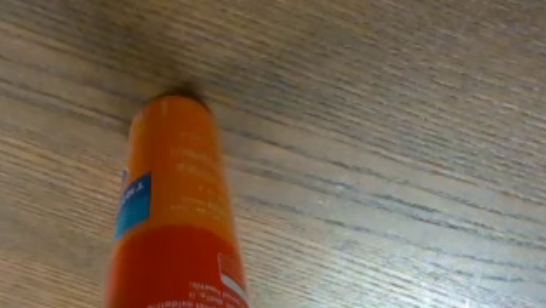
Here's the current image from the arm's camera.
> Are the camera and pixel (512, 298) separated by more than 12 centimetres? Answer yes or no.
Yes.
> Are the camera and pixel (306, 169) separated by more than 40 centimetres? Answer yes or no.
No.
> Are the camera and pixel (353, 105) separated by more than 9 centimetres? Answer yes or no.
Yes.
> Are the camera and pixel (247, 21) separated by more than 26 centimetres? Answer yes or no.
No.
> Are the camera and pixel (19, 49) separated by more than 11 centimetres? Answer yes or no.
Yes.
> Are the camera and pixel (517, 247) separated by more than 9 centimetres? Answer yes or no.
Yes.
